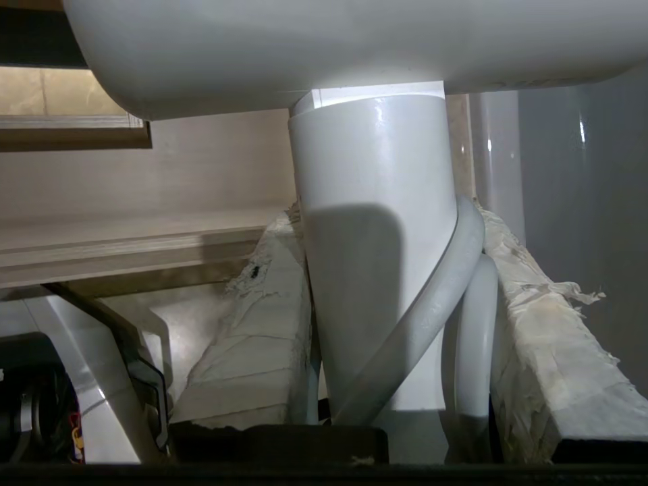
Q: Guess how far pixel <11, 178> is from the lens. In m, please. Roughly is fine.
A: Close to 0.68 m.
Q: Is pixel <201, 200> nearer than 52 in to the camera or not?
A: yes
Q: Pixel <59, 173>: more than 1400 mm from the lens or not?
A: no
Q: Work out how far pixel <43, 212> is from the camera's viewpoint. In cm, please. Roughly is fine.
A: It's 69 cm away.
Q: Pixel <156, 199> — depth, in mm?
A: 746 mm, roughly.
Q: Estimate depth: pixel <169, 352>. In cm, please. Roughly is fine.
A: That's 101 cm.
